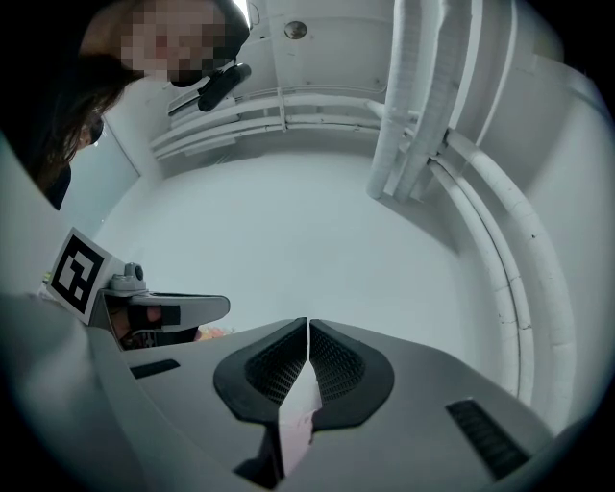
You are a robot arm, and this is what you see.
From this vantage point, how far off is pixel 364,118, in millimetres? Around 1015 mm.
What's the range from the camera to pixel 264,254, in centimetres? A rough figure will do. 71 cm or so.
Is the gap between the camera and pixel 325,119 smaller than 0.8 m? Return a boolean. False
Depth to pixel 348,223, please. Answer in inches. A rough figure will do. I'd estimate 32 in.
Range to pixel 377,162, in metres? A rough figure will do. 0.74 m or so.
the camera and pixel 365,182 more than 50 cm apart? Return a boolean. True
